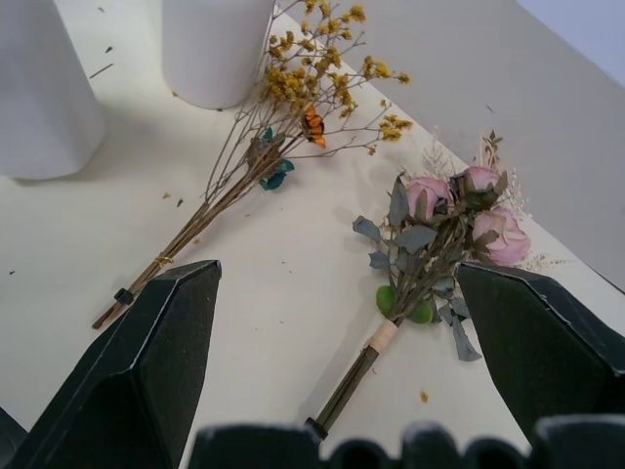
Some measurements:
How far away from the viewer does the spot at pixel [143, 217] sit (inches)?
I'd estimate 11.2 in.
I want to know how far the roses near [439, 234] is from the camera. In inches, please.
The roses near [439, 234] sits about 13.3 in away.
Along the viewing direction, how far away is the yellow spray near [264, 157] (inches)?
I'd estimate 13.0 in.
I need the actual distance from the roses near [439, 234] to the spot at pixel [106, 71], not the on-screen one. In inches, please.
I get 12.6 in.
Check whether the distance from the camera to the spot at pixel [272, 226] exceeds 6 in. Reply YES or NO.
YES
